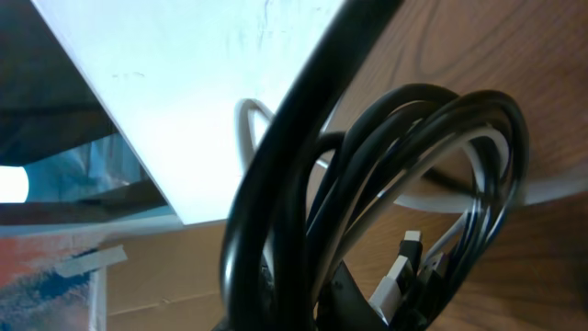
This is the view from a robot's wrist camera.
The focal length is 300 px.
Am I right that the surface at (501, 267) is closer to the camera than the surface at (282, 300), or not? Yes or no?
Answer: no
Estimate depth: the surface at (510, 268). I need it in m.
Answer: 0.225m
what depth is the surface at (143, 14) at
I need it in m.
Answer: 0.316m
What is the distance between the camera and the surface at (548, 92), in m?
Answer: 0.186m
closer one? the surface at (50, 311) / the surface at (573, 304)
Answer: the surface at (573, 304)
